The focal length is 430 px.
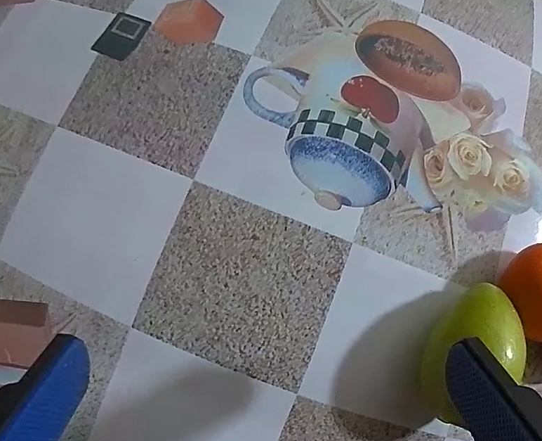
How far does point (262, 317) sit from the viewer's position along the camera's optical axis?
15.9 centimetres

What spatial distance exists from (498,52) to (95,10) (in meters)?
0.206

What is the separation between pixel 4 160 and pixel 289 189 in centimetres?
12.6

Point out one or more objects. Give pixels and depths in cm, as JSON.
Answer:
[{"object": "green fruit", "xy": [475, 317], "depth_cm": 13.5}]

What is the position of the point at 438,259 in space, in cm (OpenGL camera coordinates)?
(6.9, -1.6, -16.9)

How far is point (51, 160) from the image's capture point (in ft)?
0.541

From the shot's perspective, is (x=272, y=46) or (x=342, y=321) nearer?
(x=342, y=321)

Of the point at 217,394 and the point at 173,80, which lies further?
the point at 173,80

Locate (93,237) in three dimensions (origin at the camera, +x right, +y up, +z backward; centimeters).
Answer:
(-7.0, -0.7, -16.0)

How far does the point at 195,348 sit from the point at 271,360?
0.093 ft

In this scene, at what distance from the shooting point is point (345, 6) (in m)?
0.190

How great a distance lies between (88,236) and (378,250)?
11.5cm

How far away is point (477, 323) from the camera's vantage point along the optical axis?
0.133 m

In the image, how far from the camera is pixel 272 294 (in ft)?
0.527

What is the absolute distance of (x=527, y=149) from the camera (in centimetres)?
18.2

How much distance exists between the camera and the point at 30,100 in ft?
0.557

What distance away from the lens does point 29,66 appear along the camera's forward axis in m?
0.173
